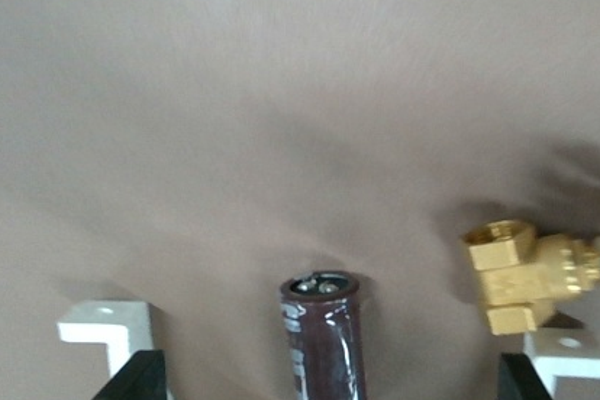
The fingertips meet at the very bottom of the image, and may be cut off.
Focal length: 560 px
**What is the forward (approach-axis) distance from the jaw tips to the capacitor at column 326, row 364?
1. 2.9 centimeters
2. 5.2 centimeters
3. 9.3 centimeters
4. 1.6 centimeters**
1. 2.9 centimeters

